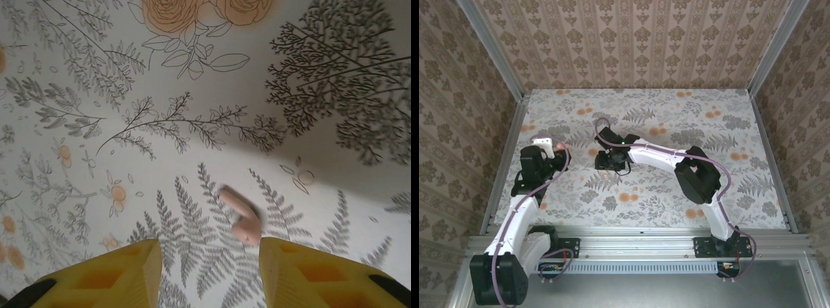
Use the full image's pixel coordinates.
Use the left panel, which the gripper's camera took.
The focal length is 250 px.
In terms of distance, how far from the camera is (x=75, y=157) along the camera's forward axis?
190mm

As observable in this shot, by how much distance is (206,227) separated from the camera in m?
0.152

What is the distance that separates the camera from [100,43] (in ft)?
0.516

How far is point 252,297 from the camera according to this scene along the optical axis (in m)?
0.148

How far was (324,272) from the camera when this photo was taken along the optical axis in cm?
7.1

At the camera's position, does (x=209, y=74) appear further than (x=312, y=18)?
Yes

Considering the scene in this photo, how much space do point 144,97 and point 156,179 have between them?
5.2 cm

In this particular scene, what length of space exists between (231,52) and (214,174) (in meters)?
0.065

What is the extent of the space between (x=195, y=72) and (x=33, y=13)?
0.138 m

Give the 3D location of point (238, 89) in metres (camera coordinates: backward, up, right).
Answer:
(-0.126, 0.033, 0.016)

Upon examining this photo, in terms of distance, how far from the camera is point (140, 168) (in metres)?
0.164

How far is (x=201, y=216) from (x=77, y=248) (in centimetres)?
13.3

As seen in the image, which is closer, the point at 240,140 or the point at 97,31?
the point at 240,140

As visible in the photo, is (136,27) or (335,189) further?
(136,27)

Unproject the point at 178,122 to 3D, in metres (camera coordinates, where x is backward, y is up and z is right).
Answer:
(-0.145, 0.018, -0.016)

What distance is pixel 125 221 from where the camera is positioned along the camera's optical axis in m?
0.181

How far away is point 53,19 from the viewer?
0.558 ft

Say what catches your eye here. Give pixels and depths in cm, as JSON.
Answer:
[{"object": "table cover", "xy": [78, 78], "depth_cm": 17.2}]
